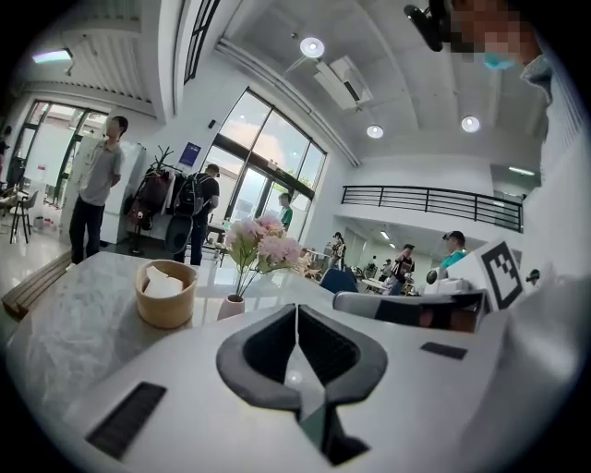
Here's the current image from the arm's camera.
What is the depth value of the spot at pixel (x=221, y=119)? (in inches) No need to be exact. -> 94 in
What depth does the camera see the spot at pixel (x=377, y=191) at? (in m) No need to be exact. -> 4.54 m
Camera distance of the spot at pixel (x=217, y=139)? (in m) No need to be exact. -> 2.66 m
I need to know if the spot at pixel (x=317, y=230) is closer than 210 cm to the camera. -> no
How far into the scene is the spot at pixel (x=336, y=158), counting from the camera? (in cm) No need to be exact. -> 499 cm
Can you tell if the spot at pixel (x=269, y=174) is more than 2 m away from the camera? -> yes
